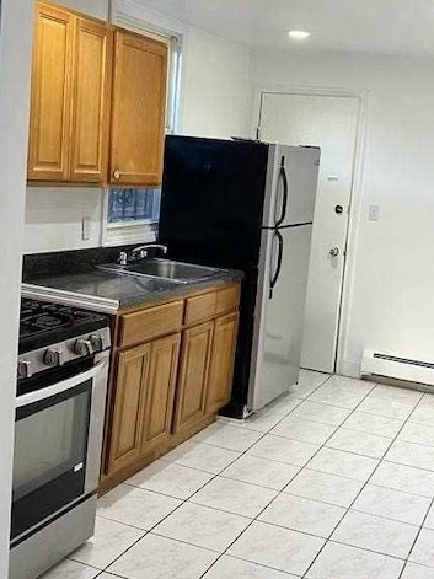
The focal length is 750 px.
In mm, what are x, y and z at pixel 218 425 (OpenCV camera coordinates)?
(12, 769, 4307)

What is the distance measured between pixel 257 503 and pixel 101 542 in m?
0.73

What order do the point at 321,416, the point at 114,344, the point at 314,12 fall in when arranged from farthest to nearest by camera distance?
the point at 321,416
the point at 314,12
the point at 114,344

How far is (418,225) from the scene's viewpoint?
5.06 meters

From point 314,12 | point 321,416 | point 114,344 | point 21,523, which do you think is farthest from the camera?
point 321,416

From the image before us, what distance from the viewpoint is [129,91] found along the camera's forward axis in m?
3.72

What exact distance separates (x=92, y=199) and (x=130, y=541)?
1.80 metres

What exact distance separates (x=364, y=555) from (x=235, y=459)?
1.00 m

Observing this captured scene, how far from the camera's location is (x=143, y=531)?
10.1 ft

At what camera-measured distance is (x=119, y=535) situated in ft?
9.97

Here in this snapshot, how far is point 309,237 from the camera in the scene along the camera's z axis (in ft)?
15.7

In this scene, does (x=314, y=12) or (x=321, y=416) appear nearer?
(x=314, y=12)

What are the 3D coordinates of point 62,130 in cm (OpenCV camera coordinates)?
(-67, -69, 330)

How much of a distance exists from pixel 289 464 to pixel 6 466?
1.94 m

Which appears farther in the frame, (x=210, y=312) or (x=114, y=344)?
(x=210, y=312)

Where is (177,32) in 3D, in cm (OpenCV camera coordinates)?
(-24, -155, 447)

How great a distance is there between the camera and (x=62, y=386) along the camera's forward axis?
8.58 feet

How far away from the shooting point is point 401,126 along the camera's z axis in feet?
16.4

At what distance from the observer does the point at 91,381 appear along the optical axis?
2816 mm

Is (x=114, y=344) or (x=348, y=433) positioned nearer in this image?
(x=114, y=344)

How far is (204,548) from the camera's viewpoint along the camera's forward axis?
9.73 ft

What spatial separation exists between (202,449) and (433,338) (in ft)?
6.64

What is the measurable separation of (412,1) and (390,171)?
6.11ft
